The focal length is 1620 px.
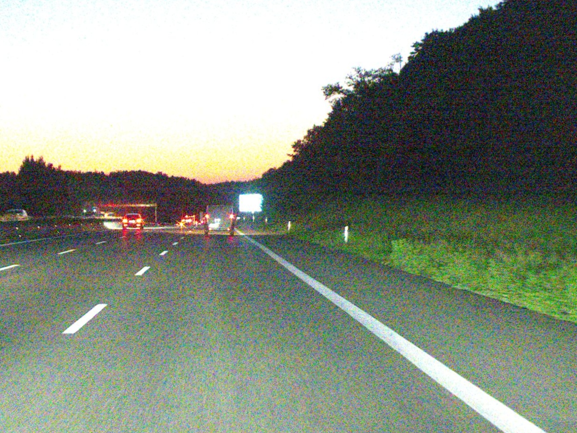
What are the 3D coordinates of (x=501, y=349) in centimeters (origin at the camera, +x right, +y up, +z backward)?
(237, -148, -1817)

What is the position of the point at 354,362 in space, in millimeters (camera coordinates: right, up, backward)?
(663, -1467, -16470)

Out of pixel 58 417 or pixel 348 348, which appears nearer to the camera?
pixel 58 417

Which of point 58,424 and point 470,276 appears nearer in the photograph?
point 58,424

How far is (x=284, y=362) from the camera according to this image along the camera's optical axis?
53.4ft

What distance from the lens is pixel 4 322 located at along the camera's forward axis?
2128 cm

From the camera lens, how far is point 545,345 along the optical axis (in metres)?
19.1

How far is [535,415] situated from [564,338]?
7.81 meters

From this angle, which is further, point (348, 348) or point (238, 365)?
point (348, 348)

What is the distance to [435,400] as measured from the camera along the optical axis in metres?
13.3

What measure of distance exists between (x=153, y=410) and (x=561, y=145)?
2195 inches

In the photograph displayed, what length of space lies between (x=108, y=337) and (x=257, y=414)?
7171 millimetres

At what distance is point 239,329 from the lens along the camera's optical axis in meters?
20.8

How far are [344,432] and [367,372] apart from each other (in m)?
4.24

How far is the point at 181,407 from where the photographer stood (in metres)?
12.5

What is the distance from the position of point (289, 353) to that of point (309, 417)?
202 inches

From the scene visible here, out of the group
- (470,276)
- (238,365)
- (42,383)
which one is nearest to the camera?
(42,383)

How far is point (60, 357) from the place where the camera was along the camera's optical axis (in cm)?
1646

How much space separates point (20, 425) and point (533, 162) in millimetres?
62930

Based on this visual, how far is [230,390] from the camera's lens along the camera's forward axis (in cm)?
1371

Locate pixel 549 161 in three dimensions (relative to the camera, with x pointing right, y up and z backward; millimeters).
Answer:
(10387, 2161, -64841)

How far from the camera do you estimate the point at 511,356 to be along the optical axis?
1755 cm

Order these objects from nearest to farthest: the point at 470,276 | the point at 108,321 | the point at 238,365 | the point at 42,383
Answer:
the point at 42,383 → the point at 238,365 → the point at 108,321 → the point at 470,276
